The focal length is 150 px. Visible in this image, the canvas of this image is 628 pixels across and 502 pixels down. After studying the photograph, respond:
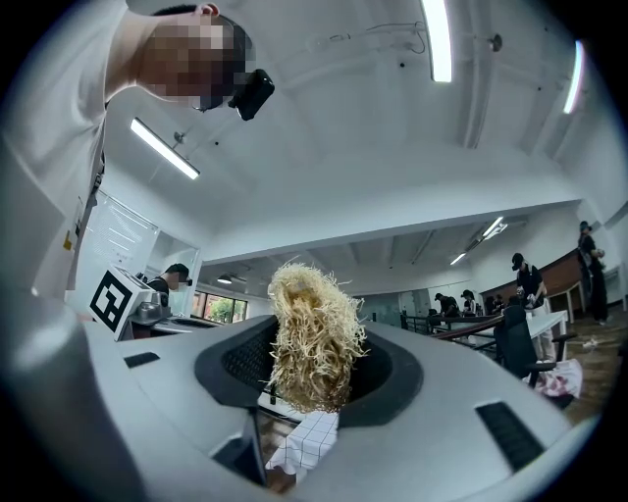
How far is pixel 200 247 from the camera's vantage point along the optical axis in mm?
2831

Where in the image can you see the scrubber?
(307, 338)

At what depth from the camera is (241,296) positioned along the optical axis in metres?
6.87

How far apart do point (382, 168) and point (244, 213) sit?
8.799 ft

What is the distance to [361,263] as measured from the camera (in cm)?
659.0

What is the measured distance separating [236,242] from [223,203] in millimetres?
1491

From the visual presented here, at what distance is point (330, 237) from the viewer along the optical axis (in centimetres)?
185.3

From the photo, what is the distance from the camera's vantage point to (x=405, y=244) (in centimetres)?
487.9

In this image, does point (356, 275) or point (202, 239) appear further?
point (356, 275)

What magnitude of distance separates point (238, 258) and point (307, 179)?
1.90 metres

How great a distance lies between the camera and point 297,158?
8.016 ft

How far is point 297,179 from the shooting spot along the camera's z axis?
259.4cm

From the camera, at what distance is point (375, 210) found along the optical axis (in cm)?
175.9

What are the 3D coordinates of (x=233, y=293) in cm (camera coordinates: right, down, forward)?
(-382.1, 225.8, 658.1)

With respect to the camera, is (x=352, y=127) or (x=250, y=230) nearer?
(x=352, y=127)

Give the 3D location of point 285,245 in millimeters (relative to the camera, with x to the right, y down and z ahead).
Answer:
(-378, -27, 2105)

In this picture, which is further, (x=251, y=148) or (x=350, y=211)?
(x=251, y=148)

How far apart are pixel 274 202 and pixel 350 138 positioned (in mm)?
1730
